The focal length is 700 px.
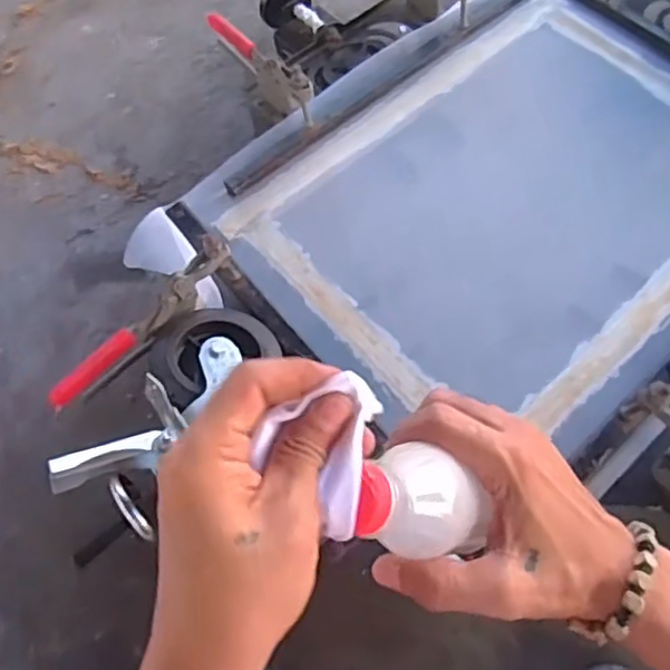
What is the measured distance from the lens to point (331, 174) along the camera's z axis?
3.241 feet

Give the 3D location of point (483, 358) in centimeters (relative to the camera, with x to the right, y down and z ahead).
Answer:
(20.2, 2.9, 95.5)

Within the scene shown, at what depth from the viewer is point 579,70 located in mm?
1039

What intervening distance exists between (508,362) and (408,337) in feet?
0.473

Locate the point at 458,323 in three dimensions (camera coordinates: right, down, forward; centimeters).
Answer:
(17.7, -1.9, 99.7)

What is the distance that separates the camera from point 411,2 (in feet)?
3.613

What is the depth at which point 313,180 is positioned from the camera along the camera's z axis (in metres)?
0.973

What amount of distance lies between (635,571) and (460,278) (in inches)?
28.00

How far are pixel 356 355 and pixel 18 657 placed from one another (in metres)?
0.507

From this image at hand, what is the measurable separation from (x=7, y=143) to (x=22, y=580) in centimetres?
67.4

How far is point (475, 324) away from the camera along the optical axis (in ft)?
3.251

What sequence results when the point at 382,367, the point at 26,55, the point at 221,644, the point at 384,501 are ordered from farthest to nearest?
the point at 26,55 > the point at 382,367 > the point at 384,501 > the point at 221,644

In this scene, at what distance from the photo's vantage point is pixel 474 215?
3.468 feet

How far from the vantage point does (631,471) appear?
78.5cm

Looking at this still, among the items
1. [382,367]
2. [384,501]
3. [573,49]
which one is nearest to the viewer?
[384,501]

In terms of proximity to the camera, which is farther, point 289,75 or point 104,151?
point 104,151

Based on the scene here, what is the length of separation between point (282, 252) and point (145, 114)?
17.11 inches

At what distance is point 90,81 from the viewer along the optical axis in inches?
46.71

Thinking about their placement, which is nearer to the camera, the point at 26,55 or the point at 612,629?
the point at 612,629

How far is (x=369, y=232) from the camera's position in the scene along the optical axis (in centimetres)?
107.7

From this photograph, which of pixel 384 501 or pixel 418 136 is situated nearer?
pixel 384 501

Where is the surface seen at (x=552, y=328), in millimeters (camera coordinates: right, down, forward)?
(300, -12, 961)

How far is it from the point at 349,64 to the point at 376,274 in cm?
34.9
